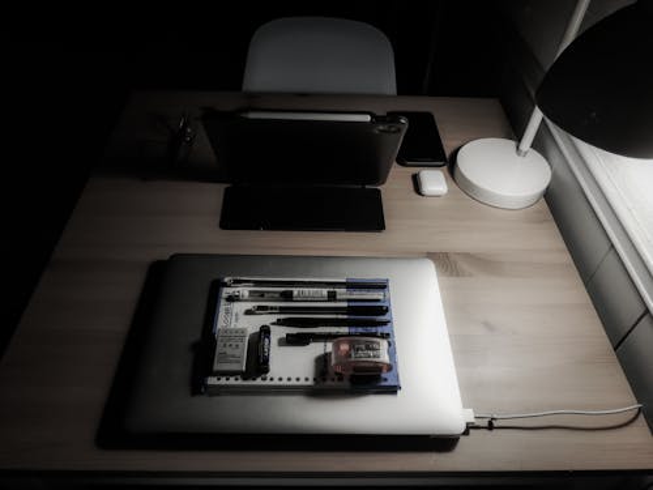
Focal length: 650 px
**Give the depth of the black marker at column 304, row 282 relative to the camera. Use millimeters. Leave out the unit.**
772

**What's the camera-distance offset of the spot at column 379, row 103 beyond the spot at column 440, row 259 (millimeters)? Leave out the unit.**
232

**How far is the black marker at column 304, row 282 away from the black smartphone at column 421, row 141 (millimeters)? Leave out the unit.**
349

